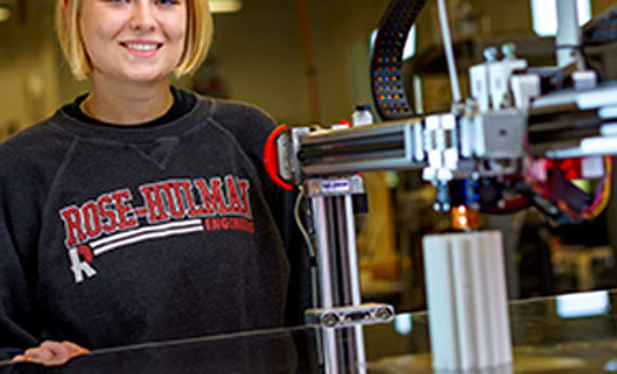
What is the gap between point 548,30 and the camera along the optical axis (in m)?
5.90

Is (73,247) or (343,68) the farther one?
(343,68)

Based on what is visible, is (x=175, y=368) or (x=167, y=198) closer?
(x=175, y=368)

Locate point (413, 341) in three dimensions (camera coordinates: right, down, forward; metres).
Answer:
(0.09, 0.13, 1.04)

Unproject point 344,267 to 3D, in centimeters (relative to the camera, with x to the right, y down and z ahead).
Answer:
(4, 8, 119)

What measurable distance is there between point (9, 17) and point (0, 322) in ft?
14.8

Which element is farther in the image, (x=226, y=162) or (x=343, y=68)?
(x=343, y=68)

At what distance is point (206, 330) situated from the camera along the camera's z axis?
146cm

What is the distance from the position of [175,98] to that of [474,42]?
108 inches

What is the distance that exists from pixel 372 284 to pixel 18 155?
13.0 ft

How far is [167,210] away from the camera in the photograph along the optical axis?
1.48 metres

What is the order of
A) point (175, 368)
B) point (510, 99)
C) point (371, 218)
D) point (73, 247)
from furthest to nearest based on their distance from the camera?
point (371, 218), point (73, 247), point (175, 368), point (510, 99)

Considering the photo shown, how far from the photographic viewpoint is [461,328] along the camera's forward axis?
0.86m

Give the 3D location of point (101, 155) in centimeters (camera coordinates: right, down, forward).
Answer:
(-26, -4, 150)

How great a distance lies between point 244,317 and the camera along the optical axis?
58.4 inches

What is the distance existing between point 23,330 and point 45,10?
4532mm

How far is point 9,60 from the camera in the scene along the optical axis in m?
5.64

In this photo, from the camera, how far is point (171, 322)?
56.6 inches

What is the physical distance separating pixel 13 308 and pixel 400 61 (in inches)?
24.3

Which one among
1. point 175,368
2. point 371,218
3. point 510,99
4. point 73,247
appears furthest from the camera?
point 371,218

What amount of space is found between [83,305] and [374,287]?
13.1 ft

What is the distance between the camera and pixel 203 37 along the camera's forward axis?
1.54 m

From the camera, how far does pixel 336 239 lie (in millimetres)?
1173
